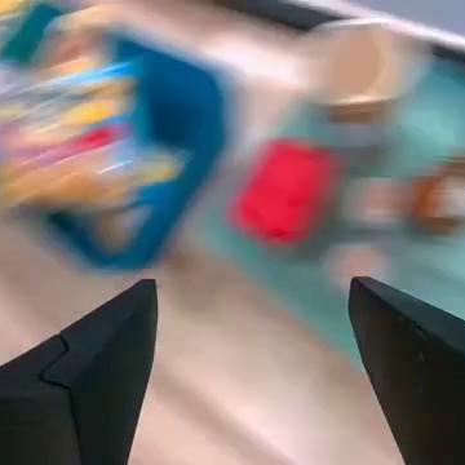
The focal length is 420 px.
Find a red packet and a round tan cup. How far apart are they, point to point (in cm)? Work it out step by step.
Red packet: at (284, 187), depth ≈ 26.4 cm
Round tan cup: at (362, 65), depth ≈ 24.0 cm
Difference across the image ≈ 8.0 cm
Depth difference = 26.4 - 24.0 = 2.4 cm
Distance = √(difference across the image² + depth difference²) = √(8.0² + 2.4²) = 8.4 cm
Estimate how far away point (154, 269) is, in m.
0.369
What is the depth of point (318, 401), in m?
0.305
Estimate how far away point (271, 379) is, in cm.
31.8
